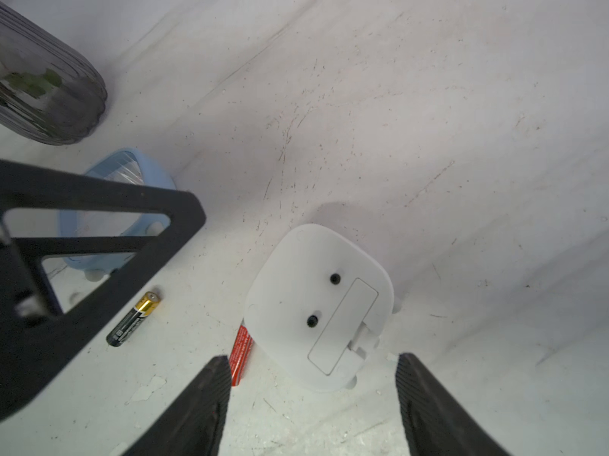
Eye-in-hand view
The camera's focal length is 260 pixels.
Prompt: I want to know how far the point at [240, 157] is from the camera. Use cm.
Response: Roughly 25 centimeters.

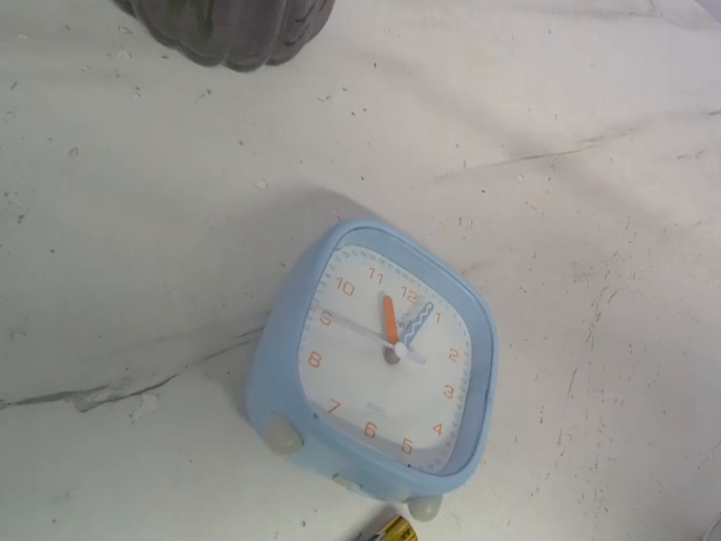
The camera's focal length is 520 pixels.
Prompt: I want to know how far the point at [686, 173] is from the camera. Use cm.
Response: Roughly 40 centimeters.

